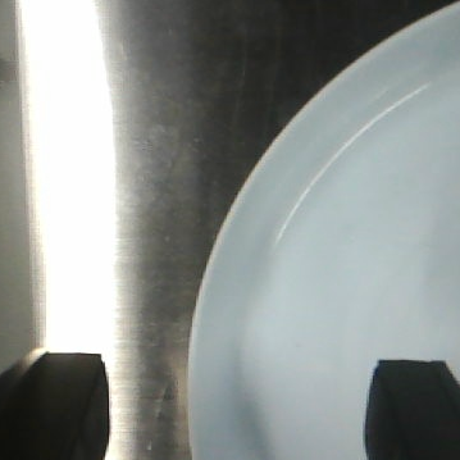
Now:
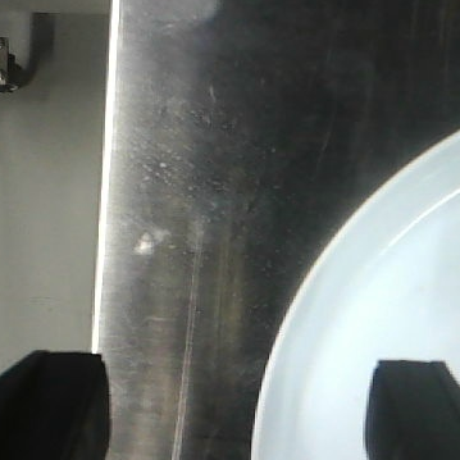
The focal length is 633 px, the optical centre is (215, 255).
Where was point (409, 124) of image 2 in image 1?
[322, 60]
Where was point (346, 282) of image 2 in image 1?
[272, 228]
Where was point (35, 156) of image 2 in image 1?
hidden
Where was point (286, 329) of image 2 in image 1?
[209, 280]
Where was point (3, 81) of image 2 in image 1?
out of view
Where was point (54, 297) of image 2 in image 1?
hidden
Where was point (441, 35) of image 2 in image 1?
out of view
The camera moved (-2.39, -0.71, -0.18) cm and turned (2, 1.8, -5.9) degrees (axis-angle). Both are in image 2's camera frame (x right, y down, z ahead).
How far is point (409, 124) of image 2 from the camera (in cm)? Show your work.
In image 1: (322, 60)
Lens distortion: small
With the camera's turn undone = (322, 60) rotated by (-2, -1.8, 5.9) degrees = (319, 96)
Shift in x = 319 - 409 = -90 px
Pixels from centre = 319 - 215 = 104 px
Depth = (focal length × move right - pixels from centre × move ahead) / shift = (633 × (-2.39) - 104 × (-0.18)) / (-90) = (-1512.87 - (-18.72)) / (-90) = -1494.15 / (-90) = 16.6 cm
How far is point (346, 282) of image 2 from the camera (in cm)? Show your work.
In image 1: (272, 228)
Lens distortion: small
With the camera's turn undone = (272, 228) rotated by (-2, -1.8, 5.9) degrees = (253, 255)
Shift in x = 253 - 346 = -93 px
Pixels from centre = 253 - 215 = 38 px
Depth = (focal length × move right - pixels from centre × move ahead) / shift = (633 × (-2.39) - 38 × (-0.18)) / (-93) = (-1512.87 - (-6.84)) / (-93) = -1506.03 / (-93) = 16.2 cm
